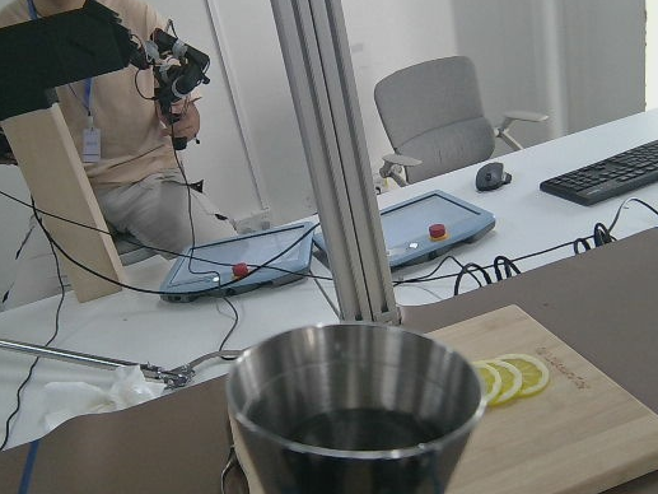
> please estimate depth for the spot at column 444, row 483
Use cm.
roughly 22.2 centimeters
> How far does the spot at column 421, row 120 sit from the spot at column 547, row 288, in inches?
roughly 64.4 inches
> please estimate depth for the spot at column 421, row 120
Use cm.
roughly 225.0 centimeters
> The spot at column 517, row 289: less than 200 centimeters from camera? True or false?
true
